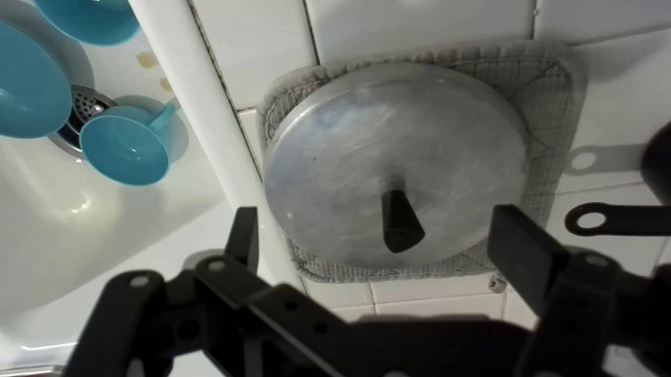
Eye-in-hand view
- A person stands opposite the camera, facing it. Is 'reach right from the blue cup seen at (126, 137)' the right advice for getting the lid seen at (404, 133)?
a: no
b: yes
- a
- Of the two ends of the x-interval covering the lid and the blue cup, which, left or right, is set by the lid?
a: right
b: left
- a
